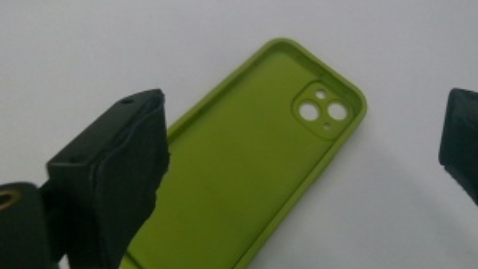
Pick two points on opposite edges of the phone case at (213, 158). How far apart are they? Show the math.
Real size ≈ 7.6 cm
Edge pixels: (172, 125), (285, 215)
Size in the image = √((285 − 172)² + (215 − 125)²) = 144 px
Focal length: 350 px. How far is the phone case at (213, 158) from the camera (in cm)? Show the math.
Distance from the camera = focal length × real size ÷ size in the image = 350 × 7.6 ÷ 144 = 18.5 cm
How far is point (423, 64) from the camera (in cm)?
24.6
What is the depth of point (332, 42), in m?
0.244
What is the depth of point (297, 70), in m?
0.222
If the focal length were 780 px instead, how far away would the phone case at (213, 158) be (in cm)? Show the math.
Distance from the camera = focal length × real size ÷ size in the image = 780 × 7.6 ÷ 144 = 41.2 cm
